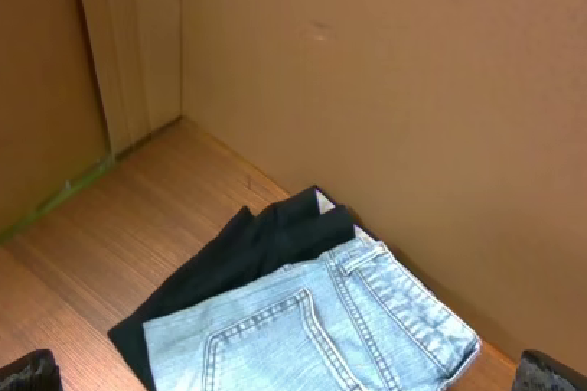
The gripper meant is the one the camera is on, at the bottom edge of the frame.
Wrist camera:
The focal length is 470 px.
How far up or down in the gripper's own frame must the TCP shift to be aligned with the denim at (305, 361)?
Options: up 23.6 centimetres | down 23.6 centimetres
down 23.6 centimetres
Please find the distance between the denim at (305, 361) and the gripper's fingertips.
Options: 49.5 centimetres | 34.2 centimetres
34.2 centimetres
